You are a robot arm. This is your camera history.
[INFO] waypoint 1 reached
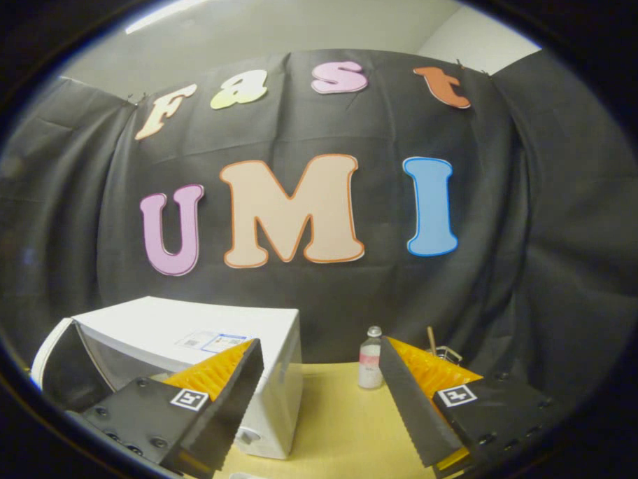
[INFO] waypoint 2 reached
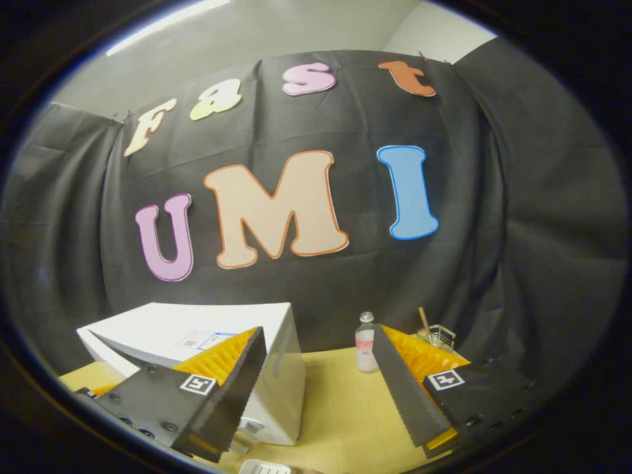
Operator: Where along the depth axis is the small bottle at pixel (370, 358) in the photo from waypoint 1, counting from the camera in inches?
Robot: 16.0 inches
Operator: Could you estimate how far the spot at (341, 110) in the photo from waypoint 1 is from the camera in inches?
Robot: 22.1 inches
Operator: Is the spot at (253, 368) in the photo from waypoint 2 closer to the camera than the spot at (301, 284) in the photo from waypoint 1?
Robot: yes
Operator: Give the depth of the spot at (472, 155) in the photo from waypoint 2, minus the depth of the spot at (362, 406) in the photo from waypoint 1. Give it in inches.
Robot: 6.5 inches
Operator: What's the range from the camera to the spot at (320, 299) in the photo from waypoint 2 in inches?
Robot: 21.2 inches
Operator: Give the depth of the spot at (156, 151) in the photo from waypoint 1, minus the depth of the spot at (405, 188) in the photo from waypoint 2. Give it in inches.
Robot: 3.2 inches
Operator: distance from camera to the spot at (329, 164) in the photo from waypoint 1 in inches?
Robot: 21.6 inches
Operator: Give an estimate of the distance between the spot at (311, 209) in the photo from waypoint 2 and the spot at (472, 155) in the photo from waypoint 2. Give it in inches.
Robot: 22.6 inches
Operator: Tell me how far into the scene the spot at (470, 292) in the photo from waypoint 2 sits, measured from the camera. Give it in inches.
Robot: 21.4 inches
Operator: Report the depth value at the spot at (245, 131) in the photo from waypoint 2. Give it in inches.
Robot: 21.7 inches
